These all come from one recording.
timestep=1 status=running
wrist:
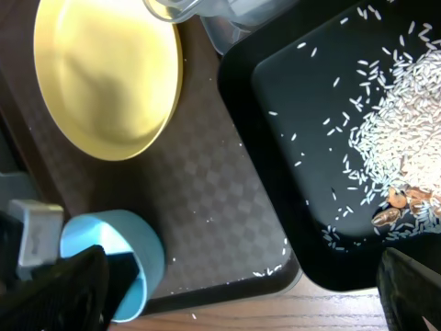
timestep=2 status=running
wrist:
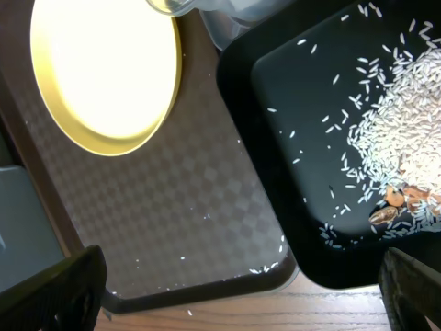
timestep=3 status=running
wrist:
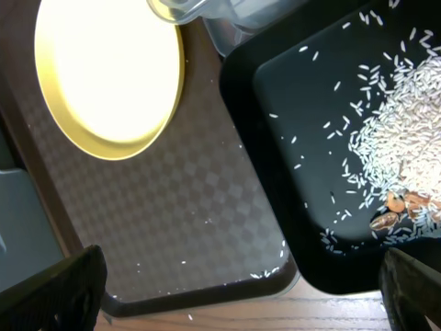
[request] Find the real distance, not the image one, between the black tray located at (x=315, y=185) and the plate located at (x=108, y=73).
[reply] about 9.1 inches
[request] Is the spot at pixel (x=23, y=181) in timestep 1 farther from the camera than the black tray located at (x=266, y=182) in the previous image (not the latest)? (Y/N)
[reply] Y
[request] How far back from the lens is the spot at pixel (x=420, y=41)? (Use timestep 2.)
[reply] about 7.1 inches
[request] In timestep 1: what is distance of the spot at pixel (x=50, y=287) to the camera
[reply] about 2.8 inches
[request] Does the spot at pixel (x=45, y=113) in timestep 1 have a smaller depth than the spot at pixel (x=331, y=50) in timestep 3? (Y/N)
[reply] N
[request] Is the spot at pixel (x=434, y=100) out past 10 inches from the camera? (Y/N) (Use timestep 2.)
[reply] N
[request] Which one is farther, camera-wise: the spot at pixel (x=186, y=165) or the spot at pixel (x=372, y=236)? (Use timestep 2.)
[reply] the spot at pixel (x=186, y=165)
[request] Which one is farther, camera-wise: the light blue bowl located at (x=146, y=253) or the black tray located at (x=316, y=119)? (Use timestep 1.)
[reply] the light blue bowl
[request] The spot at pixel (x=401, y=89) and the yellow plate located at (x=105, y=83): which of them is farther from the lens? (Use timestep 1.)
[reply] the yellow plate located at (x=105, y=83)
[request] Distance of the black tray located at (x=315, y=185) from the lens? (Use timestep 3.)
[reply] about 9.3 inches
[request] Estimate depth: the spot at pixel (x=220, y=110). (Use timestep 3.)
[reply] about 10.2 inches
